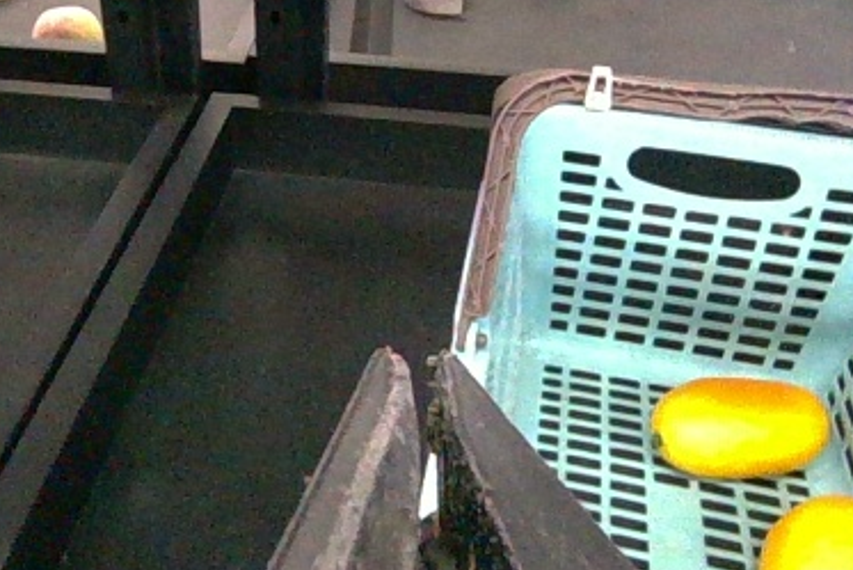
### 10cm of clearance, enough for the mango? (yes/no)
Yes.

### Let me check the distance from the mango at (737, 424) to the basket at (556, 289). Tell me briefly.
They're about 15cm apart.

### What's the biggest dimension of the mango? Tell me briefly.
11cm end to end.

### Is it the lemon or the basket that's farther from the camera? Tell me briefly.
The basket is the more distant one.

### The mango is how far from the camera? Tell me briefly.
The camera is 56cm from the mango.

